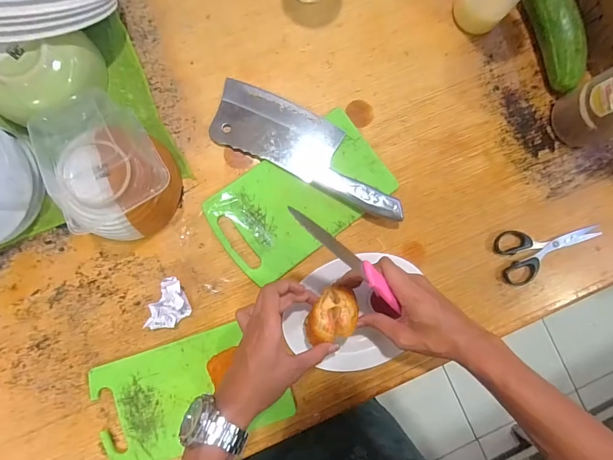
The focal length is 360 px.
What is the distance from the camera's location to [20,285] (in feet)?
1.470

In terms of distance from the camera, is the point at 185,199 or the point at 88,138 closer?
the point at 88,138

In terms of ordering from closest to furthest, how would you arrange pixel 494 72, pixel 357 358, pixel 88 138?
pixel 88 138, pixel 357 358, pixel 494 72

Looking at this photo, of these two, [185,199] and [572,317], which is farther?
[572,317]

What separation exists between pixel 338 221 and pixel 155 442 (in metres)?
0.363

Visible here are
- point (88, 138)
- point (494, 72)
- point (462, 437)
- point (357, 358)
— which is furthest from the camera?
point (462, 437)

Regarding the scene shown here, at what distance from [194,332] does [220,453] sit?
0.580ft

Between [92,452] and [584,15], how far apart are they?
34.34 inches

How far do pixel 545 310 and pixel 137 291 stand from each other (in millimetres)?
549

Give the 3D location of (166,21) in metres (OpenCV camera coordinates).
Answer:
(-0.189, -0.281, 0.480)

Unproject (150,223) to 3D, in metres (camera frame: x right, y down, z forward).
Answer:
(-0.193, -0.009, 0.439)

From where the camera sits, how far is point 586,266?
500 mm

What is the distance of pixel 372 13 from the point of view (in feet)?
1.630

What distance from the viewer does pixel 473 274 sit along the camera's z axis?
48.7 cm

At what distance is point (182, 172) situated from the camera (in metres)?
0.468

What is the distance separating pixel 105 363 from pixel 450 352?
0.415 m

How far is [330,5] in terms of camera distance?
1.629 ft

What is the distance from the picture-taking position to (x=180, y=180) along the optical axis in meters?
0.460

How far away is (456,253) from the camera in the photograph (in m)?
0.487

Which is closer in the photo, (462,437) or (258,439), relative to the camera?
(258,439)

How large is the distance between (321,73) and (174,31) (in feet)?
0.675

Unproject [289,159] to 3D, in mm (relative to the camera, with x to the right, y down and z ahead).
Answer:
(-22, -94, 470)

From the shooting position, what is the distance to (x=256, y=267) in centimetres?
46.3
